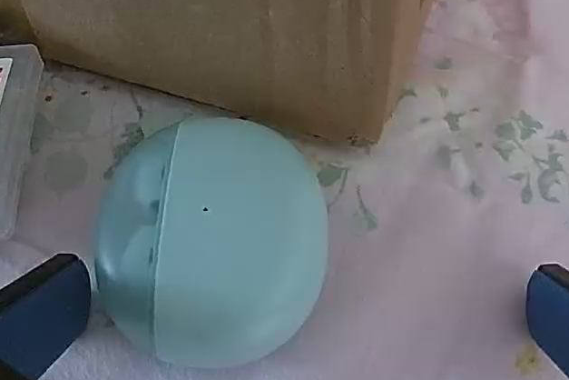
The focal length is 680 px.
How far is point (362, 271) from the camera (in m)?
0.15
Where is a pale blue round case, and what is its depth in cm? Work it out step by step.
Position in the image: (214, 218)
Edges: (94, 243), (327, 243)
Apparent size = 327 - 94 = 233 px
Actual size ≈ 4.9 cm
Depth = focal length · actual size / apparent size = 680 · 4.9 / 233 = 14.3 cm
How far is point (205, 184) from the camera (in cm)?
14.3
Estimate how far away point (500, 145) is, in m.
0.17
